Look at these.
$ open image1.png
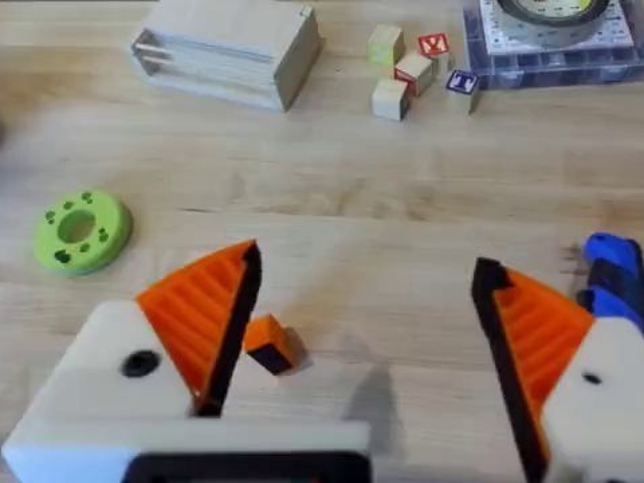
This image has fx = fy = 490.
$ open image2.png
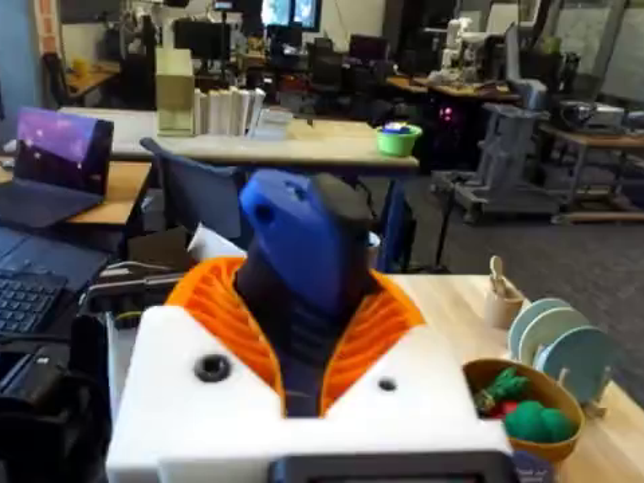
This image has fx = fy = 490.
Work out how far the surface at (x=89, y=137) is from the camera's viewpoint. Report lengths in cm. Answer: Roughly 145.2 cm.
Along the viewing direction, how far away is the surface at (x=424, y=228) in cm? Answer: Roughly 350.0 cm.
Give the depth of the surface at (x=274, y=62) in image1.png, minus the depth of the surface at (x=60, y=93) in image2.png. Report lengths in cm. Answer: -241.7 cm.
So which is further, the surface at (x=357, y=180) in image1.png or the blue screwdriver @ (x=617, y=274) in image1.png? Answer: The surface at (x=357, y=180) in image1.png.
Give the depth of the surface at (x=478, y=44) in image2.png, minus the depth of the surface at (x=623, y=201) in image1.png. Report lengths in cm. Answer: 441.1 cm.
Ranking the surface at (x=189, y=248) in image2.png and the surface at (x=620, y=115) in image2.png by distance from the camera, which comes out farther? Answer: The surface at (x=620, y=115) in image2.png.
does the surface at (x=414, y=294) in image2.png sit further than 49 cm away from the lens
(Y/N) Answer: Y.
